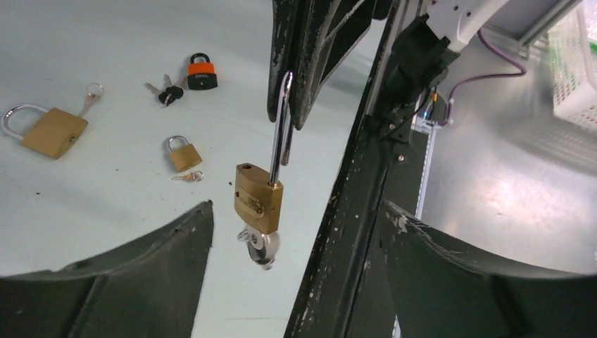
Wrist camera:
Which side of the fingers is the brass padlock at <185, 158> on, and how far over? The left-right offset of the brass padlock at <185, 158> with respect to the end effector is 6.4 inches to the left.
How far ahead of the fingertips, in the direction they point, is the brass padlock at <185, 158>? The forward offset of the brass padlock at <185, 158> from the gripper's fingertips along the gripper's axis is 8.3 inches.
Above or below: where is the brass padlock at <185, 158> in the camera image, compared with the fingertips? The brass padlock at <185, 158> appears above the fingertips in the camera image.
